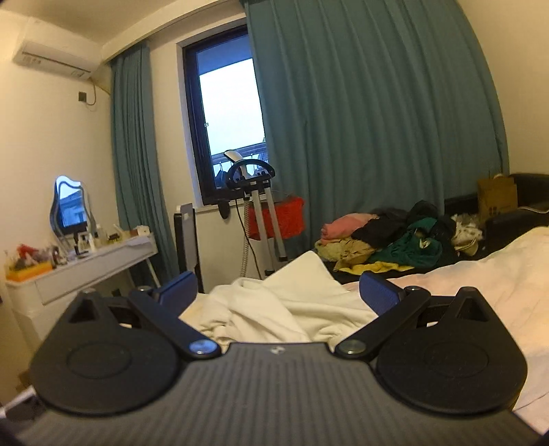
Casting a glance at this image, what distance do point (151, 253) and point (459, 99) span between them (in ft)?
7.89

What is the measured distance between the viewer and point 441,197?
1.28 meters

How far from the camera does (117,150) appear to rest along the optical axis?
5.931 ft

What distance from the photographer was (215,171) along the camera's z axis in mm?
1966

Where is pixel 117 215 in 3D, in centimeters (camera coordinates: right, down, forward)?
(-141.8, -3.1, 189.0)

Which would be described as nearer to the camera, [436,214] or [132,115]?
[436,214]

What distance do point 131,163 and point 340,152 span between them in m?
1.66

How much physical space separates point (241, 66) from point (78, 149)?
1.49m

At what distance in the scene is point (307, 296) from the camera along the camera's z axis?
50.2 centimetres

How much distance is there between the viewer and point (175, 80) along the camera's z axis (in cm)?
175.5

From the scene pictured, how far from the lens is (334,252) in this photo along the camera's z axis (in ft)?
4.27

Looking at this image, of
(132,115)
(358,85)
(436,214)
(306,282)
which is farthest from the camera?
(132,115)

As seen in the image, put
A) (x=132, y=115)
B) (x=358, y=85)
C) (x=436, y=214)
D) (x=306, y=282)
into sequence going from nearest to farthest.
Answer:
1. (x=306, y=282)
2. (x=436, y=214)
3. (x=358, y=85)
4. (x=132, y=115)

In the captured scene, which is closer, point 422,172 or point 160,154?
point 422,172

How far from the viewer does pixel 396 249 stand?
1053 millimetres

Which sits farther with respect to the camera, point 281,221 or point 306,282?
point 281,221

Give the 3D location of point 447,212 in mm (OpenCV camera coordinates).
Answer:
(1002, -38, 1276)

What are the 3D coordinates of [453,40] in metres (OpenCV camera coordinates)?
(1.141, -1.173, 1.051)

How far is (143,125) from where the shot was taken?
1774mm

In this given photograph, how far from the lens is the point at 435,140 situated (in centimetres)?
125.4

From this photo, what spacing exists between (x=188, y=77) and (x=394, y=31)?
166.2cm

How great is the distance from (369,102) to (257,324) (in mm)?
1463

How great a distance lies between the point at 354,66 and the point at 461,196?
1.05m
